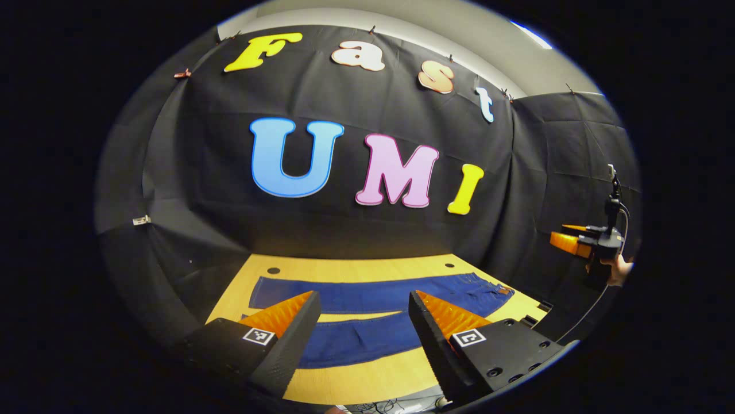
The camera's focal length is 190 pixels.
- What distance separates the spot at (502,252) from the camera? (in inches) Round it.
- approximately 35 inches
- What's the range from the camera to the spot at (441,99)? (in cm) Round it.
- approximately 64 centimetres
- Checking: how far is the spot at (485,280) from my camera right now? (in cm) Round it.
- approximately 66 centimetres
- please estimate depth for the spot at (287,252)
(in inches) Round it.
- approximately 28 inches
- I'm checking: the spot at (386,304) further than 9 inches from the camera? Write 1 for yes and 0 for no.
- 1
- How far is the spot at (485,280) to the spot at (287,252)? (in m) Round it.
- approximately 0.91 metres
